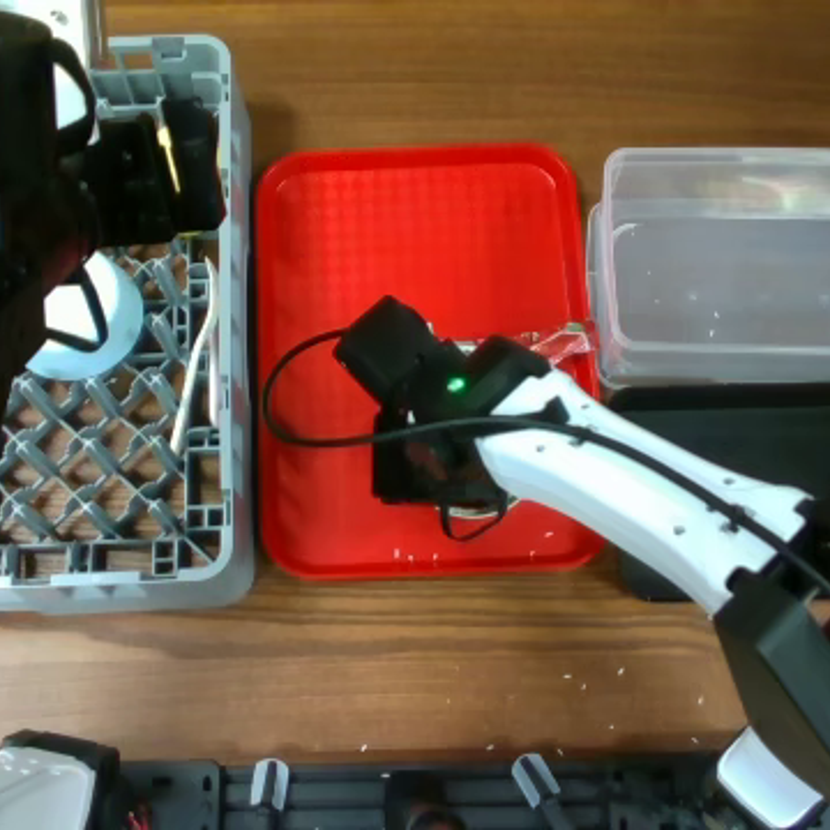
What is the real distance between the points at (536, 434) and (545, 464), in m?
0.018
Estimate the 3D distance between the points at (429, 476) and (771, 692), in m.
0.319
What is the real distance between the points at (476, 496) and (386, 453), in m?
0.073
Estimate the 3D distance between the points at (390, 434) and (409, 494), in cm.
4.7
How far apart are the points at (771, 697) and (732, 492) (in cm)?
9.2
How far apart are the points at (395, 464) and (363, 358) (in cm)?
11.6
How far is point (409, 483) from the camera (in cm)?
77.1
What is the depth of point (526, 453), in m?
0.557
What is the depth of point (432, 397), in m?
0.610
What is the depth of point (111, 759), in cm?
70.5
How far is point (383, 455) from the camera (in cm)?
77.4
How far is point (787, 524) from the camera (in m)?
0.461
